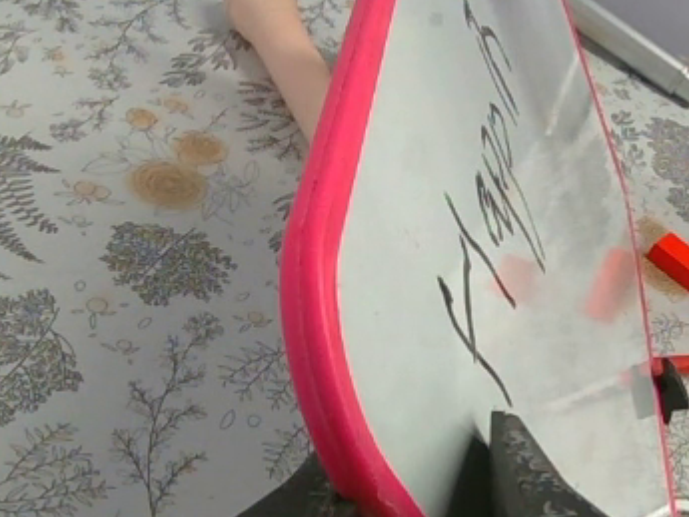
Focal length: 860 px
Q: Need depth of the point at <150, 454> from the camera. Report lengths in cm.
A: It's about 35.4 centimetres away.
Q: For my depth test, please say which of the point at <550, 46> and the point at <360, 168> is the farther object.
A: The point at <550, 46> is further away.
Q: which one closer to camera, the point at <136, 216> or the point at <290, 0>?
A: The point at <136, 216> sits closer.
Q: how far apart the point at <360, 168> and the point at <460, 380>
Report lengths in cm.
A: It's about 4.0 centimetres.
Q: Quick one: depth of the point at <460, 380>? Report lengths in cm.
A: About 14.1 centimetres from the camera.
